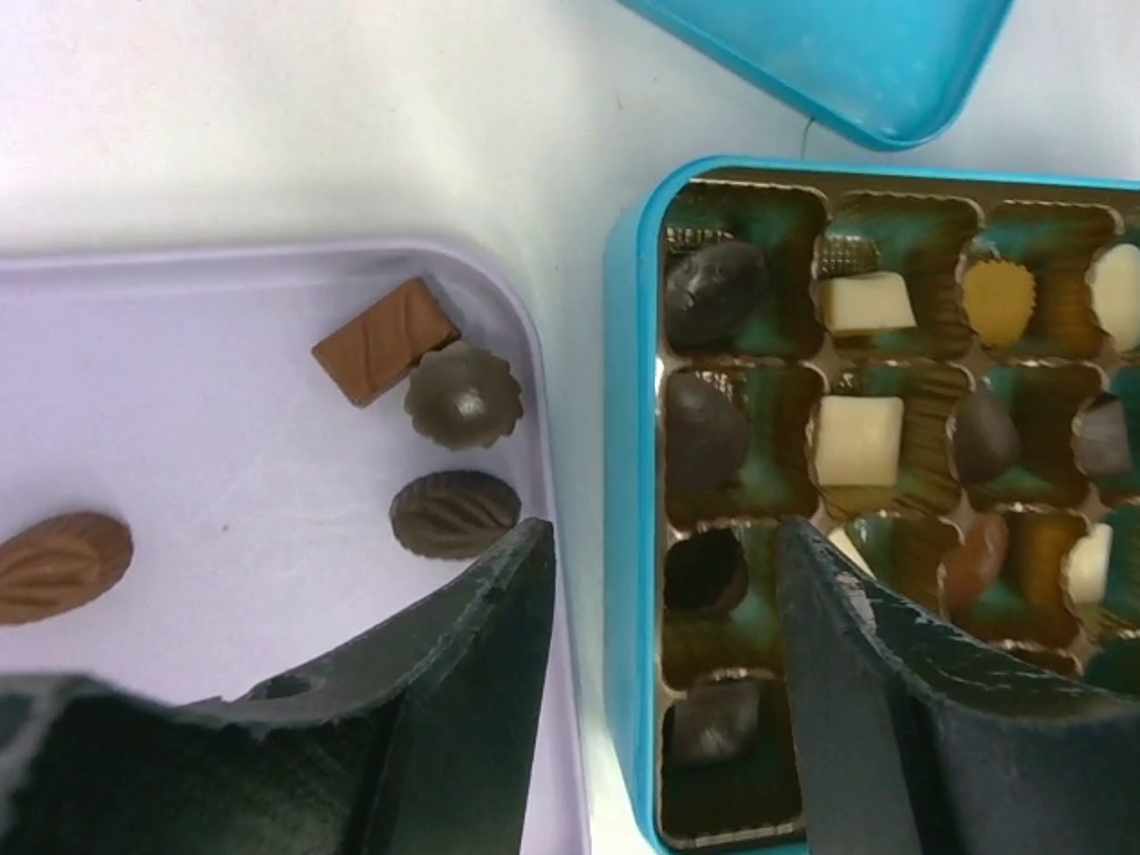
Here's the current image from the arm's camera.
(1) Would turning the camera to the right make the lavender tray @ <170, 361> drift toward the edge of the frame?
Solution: yes
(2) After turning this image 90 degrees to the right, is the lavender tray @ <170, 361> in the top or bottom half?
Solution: top
